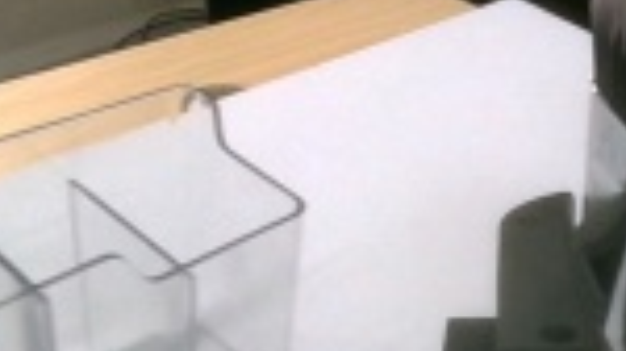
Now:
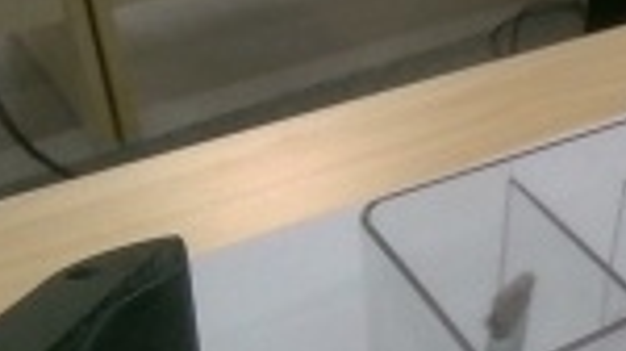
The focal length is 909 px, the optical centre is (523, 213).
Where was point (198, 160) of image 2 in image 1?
out of view
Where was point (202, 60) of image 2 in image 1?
out of view
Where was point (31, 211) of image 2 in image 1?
out of view
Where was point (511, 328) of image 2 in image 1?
out of view
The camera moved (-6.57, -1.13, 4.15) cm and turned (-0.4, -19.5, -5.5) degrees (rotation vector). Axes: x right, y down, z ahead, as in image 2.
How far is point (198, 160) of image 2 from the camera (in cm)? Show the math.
Same point in image 1: out of view, so can't triangulate
Estimated depth ~ 41.9 cm
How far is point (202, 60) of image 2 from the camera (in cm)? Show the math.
Same point in image 1: out of view, so can't triangulate
Estimated depth ~ 174.5 cm
